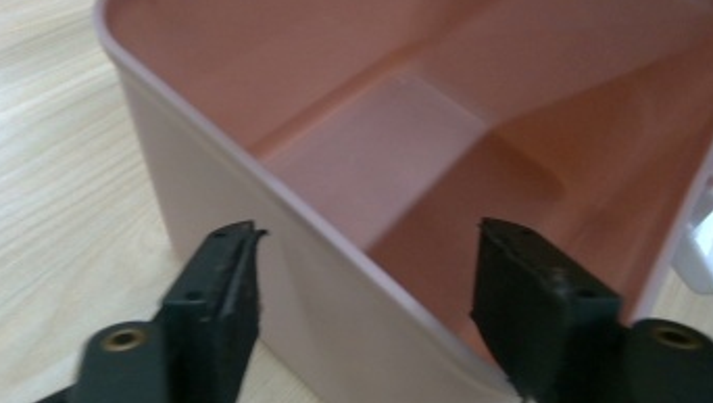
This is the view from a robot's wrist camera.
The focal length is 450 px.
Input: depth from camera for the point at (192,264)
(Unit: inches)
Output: 3.1
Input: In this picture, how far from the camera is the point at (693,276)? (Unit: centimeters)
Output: 28.0
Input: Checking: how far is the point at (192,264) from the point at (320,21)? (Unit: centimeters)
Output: 18.8
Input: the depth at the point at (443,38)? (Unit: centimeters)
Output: 29.7
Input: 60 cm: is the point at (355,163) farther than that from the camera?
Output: No
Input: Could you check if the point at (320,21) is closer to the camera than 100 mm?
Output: No
